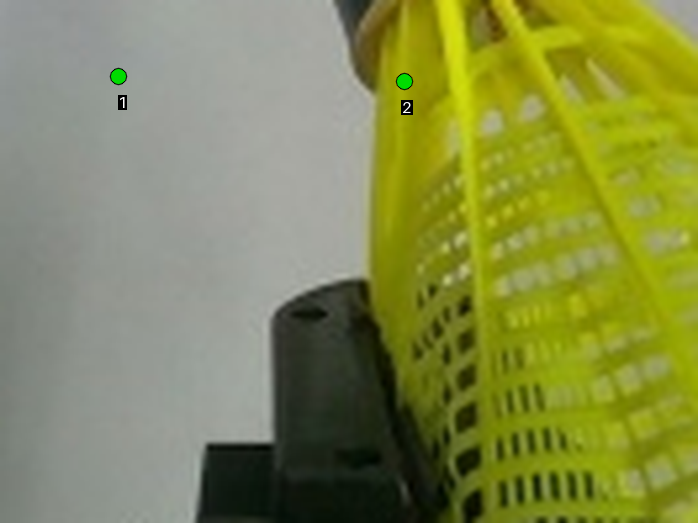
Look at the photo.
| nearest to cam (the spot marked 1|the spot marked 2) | The spot marked 2 |
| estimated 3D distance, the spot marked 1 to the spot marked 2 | 163 mm |
